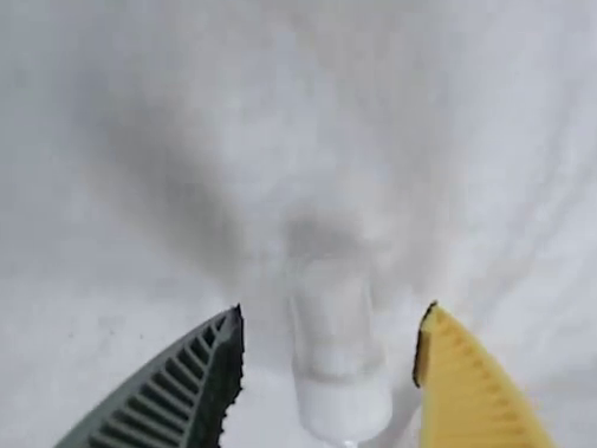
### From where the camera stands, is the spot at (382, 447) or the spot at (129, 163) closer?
the spot at (129, 163)

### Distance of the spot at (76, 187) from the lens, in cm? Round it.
approximately 13 cm

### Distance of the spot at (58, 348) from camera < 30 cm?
yep

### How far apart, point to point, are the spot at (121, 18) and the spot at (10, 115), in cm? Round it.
approximately 3 cm

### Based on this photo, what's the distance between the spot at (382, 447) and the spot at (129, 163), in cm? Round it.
approximately 11 cm

